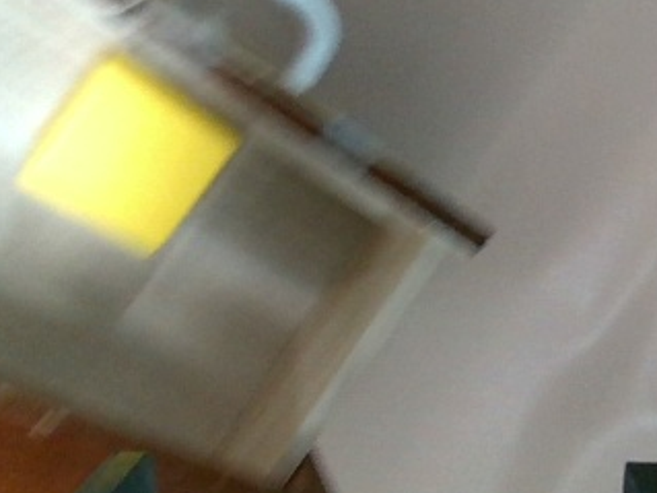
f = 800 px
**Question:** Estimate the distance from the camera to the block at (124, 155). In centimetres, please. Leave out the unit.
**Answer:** 27.6

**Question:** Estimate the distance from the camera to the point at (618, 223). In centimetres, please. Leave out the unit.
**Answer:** 53.9

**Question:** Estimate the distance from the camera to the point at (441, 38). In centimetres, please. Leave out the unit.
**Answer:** 45.9

